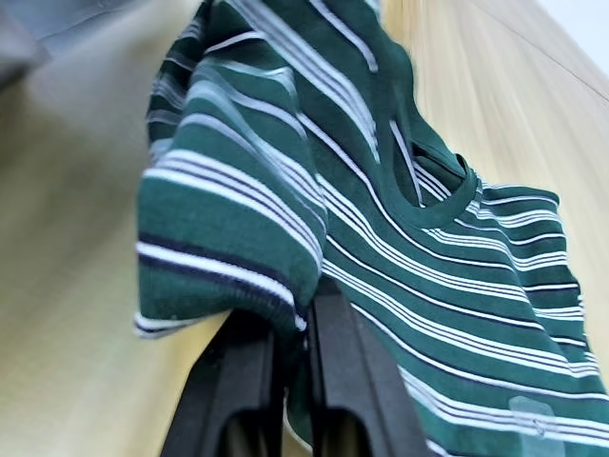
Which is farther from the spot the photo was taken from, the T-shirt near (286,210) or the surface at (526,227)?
The surface at (526,227).

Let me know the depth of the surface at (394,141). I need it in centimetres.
Roughly 17.0 centimetres.

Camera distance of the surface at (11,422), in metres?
Roughly 0.082 metres.

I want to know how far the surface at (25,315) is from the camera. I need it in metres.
Roughly 0.096 metres.

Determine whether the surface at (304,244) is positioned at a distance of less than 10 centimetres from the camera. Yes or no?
Yes.

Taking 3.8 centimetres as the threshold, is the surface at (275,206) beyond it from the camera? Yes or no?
Yes.

